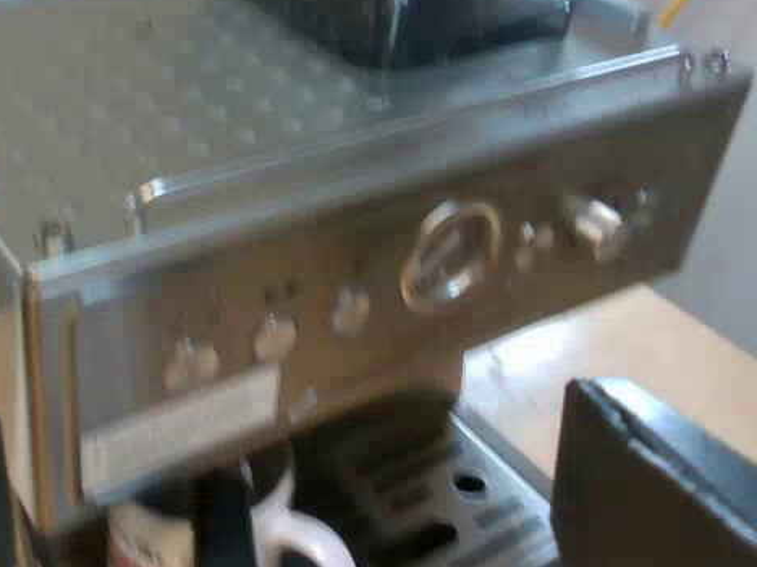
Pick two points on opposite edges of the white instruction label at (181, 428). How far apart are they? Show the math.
Physical size ~ 6.8 cm
Edges: (81, 467), (276, 392)
Apparent size = sqrt((276 - 81)**2 + (467 - 392)**2) = 209 px
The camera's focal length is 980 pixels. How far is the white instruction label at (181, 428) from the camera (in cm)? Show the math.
Depth = focal length * physical size / apparent size = 980 * 6.8 / 209 = 31.9 cm
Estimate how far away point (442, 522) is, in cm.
52.5
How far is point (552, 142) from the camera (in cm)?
33.5
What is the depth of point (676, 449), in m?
0.10
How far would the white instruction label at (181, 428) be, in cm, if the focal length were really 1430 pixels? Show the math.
Depth = focal length * physical size / apparent size = 1430 * 6.8 / 209 = 46.5 cm
